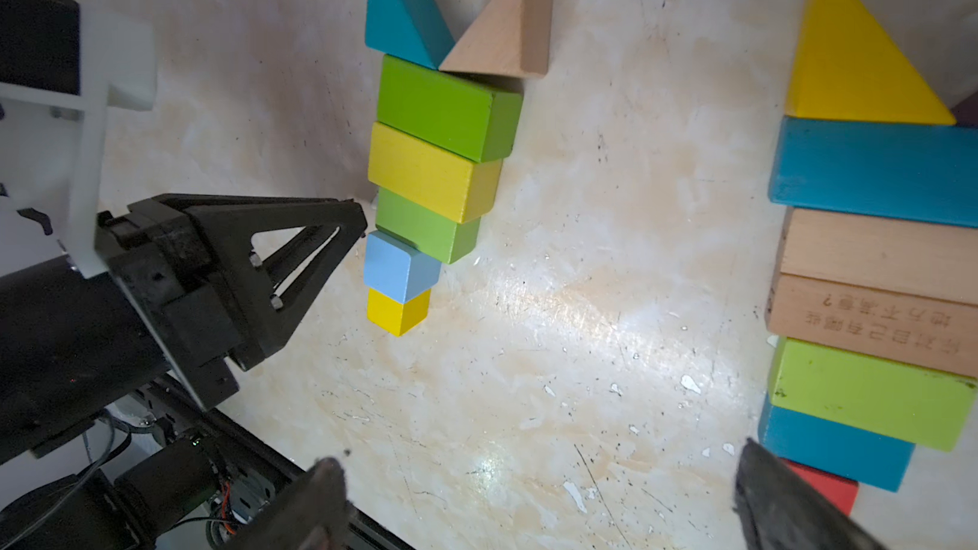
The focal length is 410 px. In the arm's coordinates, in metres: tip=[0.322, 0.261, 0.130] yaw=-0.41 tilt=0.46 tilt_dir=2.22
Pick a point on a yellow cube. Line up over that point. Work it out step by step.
Yellow cube: pixel (393, 315)
Going straight down, the gripper lands at: (640, 301)
Gap right in the picture ≈ -0.131 m
Gap up in the picture ≈ -0.018 m
Picture right, in the arm's axes = (cos(yaw), sin(yaw)) = (cos(-0.41), sin(-0.41)) = (0.917, -0.399)
Picture up, in the arm's axes = (-sin(yaw), cos(yaw)) = (0.399, 0.917)
Move = gap right × picture right + gap up × picture up = -0.131 × (0.917, -0.399) + (-0.018) × (0.399, 0.917) = (-0.127, 0.036) m
Target = tip + move = (0.322, 0.261) + (-0.127, 0.036) = (0.195, 0.297) m
Length of the move = √((-0.127)² + 0.036²) = 0.132 m
Already lined up (within 0.02 m)? 0.132 ≥ 0.02, so no
